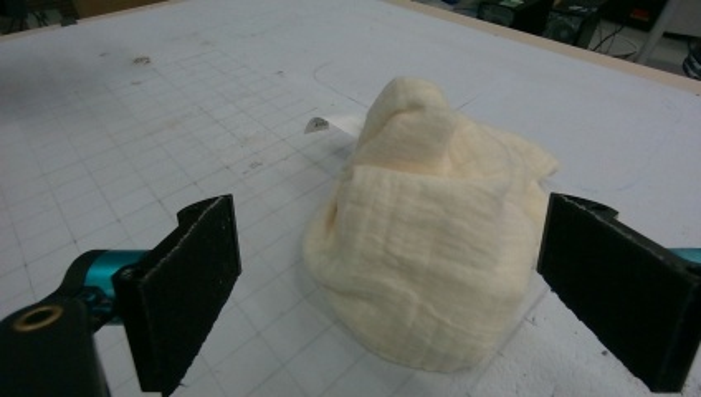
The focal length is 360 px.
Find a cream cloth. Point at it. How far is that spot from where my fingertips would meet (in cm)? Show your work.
Where the fingertips would meet: at (378, 225), depth ≈ 11.2 cm
Cream cloth: at (422, 242), depth ≈ 14.0 cm
Forward = object depth - fingertip depth = 14.0 - 11.2 = 2.8 cm
Right of the fingertips ≈ 2.0 cm
Down from the fingertips ≈ 0.9 cm
Total distance = √(forward² + right² + down²) = √(2.8² + 2.0² + 0.9²) = 3.6 cm
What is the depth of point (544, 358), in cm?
15.2
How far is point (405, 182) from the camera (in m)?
0.143
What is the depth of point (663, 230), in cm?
20.3
